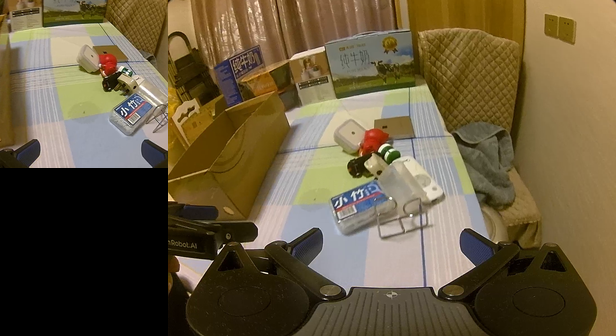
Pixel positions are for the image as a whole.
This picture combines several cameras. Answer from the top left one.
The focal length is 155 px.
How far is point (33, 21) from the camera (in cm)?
52.8
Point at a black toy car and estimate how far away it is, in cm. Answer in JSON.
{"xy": [110, 81], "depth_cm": 35.2}
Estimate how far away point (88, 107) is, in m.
0.321
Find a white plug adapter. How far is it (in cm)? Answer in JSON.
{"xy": [126, 83], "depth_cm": 32.9}
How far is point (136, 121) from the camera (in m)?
0.272
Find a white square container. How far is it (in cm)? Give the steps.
Position in the image: (88, 58)
Edge pixels: (79, 51), (99, 68)
Span in the image = sqrt((99 - 79)^2 + (68 - 51)^2) = 26 px
True span ≈ 6.7 cm
Distance = focal length * true span / span in the image = 155 * 6.7 / 26 = 39.9 cm
